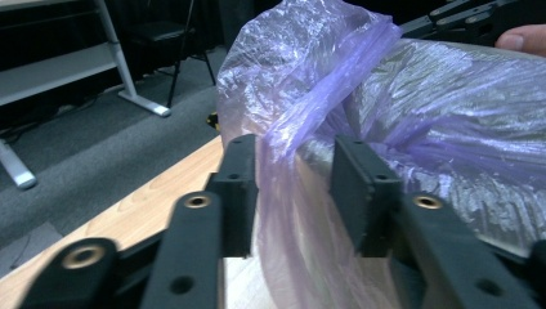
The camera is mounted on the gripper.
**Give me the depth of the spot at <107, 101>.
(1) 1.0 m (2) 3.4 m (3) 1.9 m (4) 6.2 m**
3

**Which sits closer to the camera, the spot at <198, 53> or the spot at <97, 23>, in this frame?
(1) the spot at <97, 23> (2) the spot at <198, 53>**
1

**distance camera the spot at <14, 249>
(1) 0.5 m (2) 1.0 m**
2

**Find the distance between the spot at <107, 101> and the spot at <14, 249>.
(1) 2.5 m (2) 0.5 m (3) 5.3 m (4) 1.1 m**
4

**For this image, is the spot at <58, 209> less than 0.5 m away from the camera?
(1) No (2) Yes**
1

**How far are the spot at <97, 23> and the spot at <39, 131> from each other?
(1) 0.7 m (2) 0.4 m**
1

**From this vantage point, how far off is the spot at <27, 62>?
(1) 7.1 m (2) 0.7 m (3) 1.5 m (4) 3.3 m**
3

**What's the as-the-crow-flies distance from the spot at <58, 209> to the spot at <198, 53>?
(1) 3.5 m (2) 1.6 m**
2

